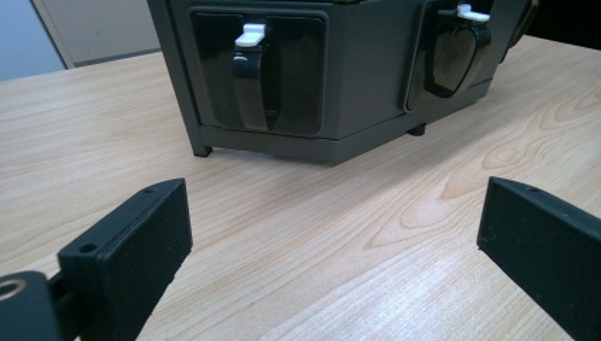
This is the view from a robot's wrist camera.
Prompt: Distance from camera to the surface at (347, 134): does it exceed 20 in? Reply YES or NO.
Response: NO

Prompt: Estimate the camera's range to the surface at (262, 209). (in inches)
Response: roughly 7.5 in

Prompt: For the surface at (262, 108) and the surface at (455, 199), whose distance to the camera is larger?
Response: the surface at (455, 199)

Prompt: Who's farther from the camera here, the surface at (263, 253) or the surface at (280, 125)?
Response: the surface at (280, 125)

